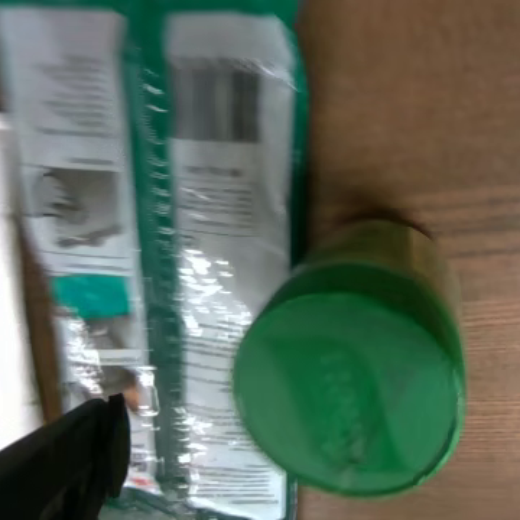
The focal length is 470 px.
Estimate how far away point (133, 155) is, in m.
0.192
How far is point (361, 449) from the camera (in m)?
0.131
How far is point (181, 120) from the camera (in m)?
0.183
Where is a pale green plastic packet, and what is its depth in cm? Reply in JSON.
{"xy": [187, 127], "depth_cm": 18.4}
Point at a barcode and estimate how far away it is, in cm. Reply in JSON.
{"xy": [213, 84], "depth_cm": 17.8}
